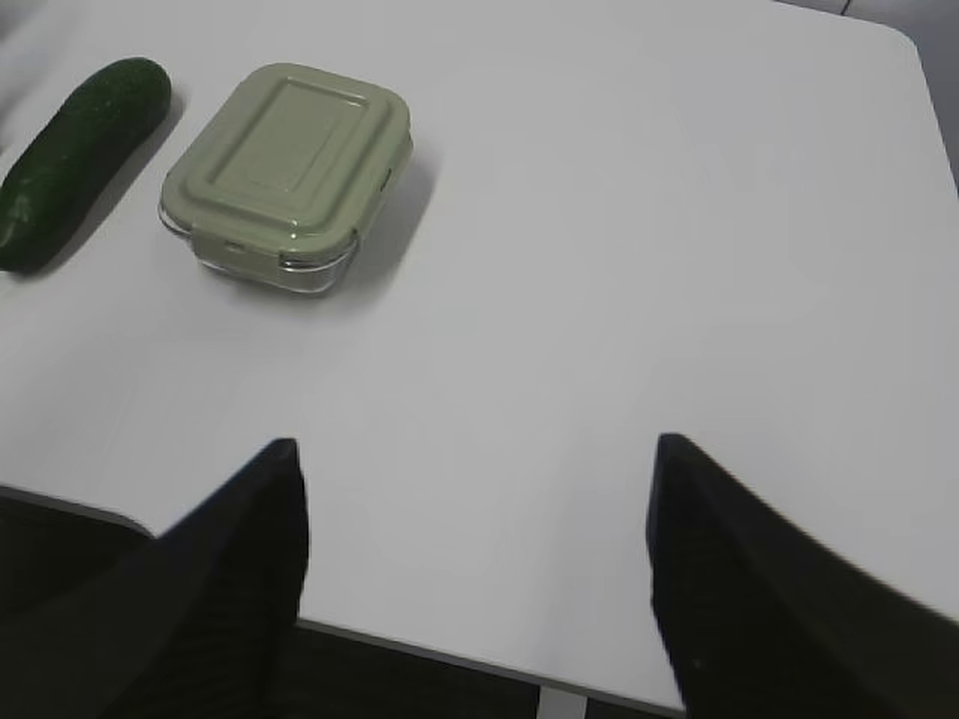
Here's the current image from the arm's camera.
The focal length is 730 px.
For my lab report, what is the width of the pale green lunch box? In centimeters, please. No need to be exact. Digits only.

11

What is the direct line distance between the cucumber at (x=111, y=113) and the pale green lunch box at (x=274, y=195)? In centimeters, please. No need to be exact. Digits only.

14

